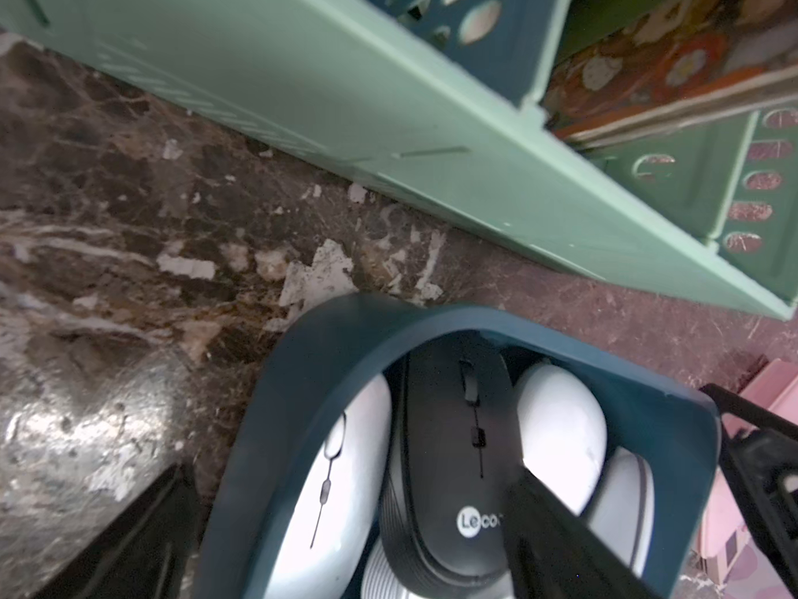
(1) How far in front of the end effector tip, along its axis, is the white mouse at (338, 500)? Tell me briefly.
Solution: That'd be 0.027 m.
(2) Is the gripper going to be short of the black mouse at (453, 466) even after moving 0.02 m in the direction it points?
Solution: Yes.
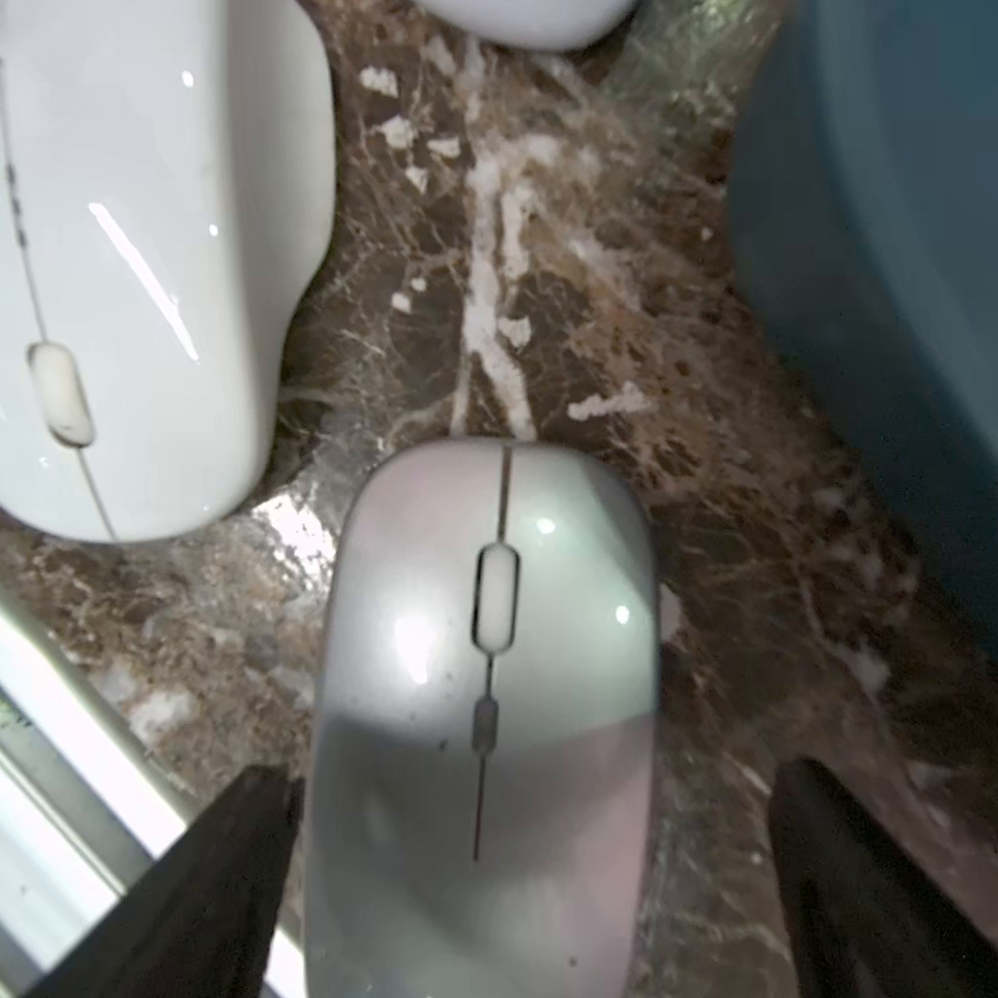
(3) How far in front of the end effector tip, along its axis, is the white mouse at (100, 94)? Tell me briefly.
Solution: That'd be 0.041 m.
